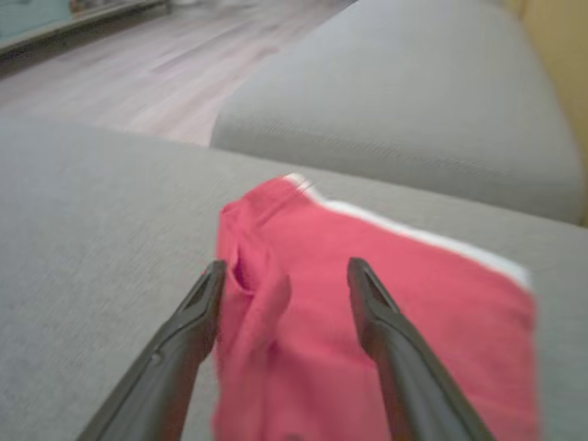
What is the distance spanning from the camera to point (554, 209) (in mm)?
387

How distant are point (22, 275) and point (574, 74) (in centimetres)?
88.1

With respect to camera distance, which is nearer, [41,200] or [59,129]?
[41,200]

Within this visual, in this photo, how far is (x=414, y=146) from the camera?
0.411 metres

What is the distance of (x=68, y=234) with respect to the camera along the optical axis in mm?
223

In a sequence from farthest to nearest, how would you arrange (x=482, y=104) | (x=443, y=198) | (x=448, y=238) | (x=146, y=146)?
(x=482, y=104), (x=146, y=146), (x=443, y=198), (x=448, y=238)

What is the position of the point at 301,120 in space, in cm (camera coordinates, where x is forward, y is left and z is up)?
(45.5, -1.0, 14.5)

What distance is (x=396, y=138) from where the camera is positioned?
41.8cm

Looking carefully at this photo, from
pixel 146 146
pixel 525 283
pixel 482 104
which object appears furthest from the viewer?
pixel 482 104

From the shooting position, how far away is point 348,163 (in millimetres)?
437

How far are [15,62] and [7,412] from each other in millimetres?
2485

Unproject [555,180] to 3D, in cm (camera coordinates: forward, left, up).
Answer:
(38.2, -32.5, 5.0)

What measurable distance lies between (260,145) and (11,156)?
305 mm

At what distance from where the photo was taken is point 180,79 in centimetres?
150.0

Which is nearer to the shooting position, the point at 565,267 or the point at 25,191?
the point at 565,267

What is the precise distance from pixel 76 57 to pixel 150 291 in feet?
7.365

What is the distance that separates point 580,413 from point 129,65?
80.55 inches

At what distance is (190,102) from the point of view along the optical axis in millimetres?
1305

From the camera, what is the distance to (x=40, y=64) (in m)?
1.716

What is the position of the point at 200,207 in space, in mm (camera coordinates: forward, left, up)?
(251, 78, 11)

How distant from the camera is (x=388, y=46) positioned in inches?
24.61

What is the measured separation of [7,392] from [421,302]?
23.4 centimetres
